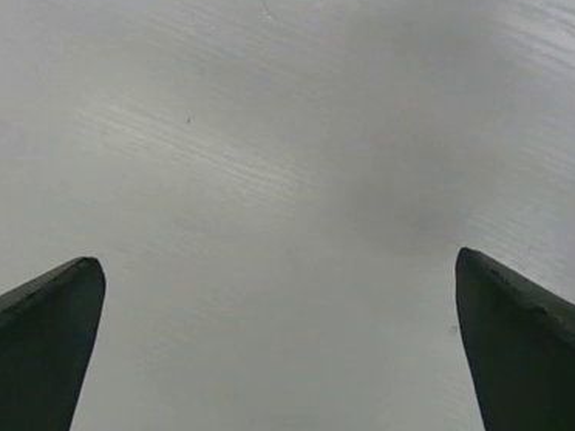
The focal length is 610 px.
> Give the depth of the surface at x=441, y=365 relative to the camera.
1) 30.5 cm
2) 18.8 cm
1
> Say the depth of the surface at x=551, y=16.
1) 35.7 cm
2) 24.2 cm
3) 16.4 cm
2
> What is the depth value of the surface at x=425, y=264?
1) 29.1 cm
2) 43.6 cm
1
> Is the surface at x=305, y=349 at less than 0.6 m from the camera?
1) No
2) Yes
2
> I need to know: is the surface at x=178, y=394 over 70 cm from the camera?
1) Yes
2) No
2
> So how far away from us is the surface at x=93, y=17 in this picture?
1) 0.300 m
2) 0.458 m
1
